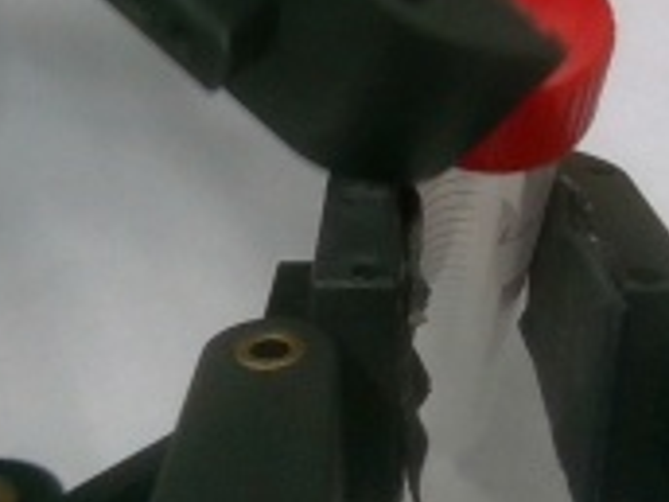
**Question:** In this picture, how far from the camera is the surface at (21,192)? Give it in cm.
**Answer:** 23.9 centimeters

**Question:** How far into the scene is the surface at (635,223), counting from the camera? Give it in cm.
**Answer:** 8.4 centimeters

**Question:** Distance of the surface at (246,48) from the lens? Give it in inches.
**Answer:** 2.6 inches

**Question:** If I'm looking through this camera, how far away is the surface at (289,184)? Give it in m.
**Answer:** 0.237 meters

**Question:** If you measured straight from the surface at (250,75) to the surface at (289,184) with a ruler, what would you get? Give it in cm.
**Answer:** 16.9 centimeters

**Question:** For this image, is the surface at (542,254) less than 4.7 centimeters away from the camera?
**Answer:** Nope

